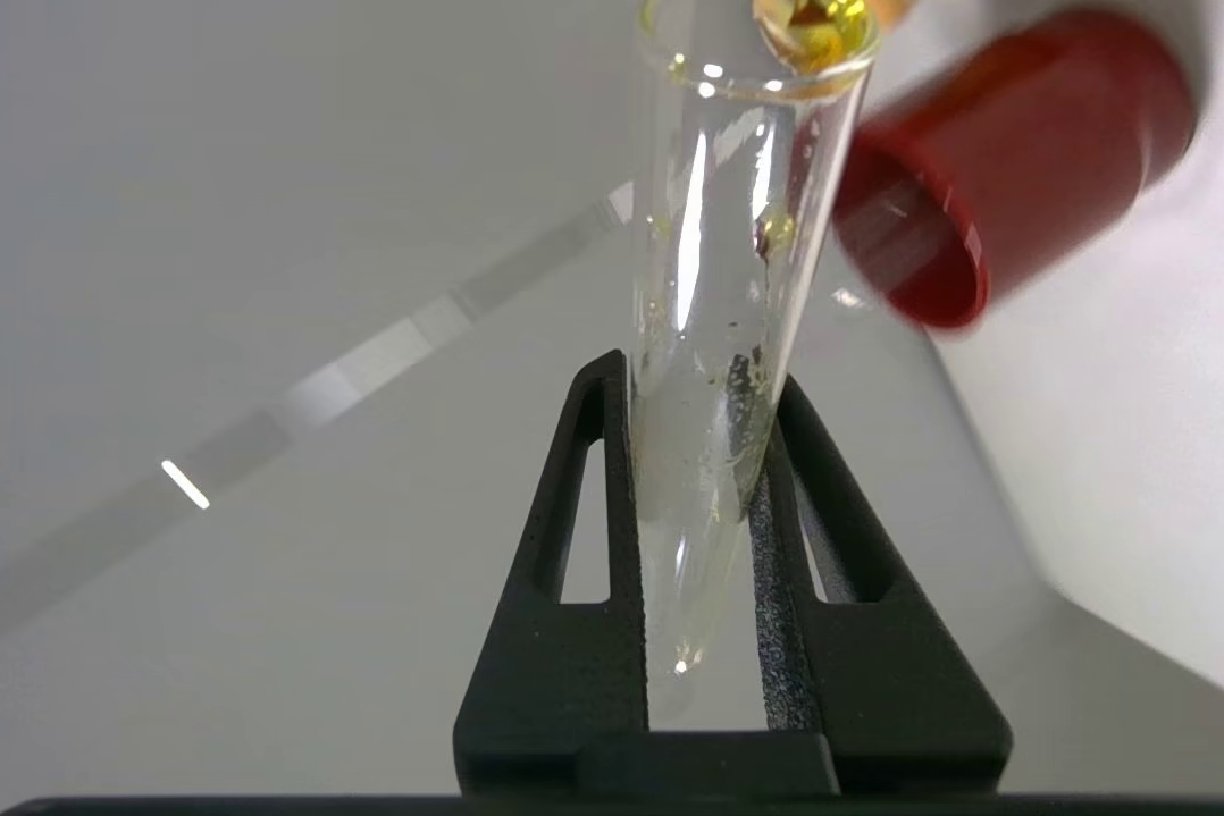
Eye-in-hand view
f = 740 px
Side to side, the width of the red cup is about 69 mm.
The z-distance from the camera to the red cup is 214 mm.
